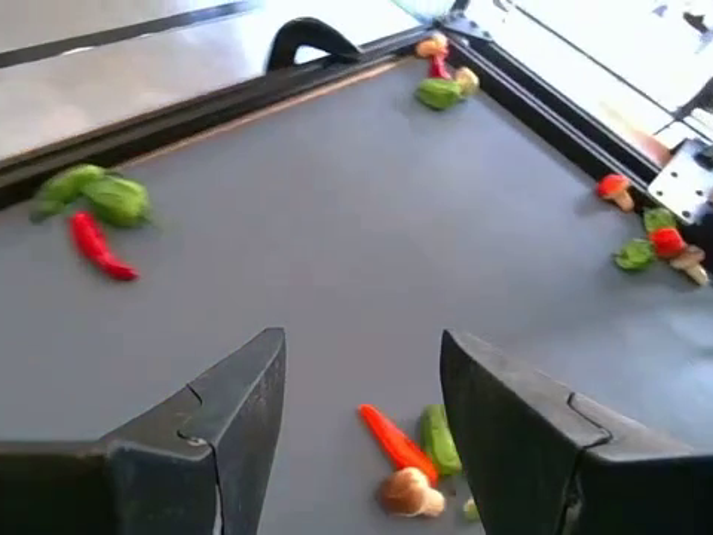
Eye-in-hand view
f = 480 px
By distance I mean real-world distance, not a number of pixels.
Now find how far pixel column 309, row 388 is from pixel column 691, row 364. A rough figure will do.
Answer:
Approx. 31 cm
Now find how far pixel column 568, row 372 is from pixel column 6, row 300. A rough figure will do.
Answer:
Approx. 36 cm
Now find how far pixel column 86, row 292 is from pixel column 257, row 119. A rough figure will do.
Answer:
Approx. 20 cm
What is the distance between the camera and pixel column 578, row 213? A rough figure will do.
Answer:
Approx. 46 cm
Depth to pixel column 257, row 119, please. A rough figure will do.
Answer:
Approx. 39 cm
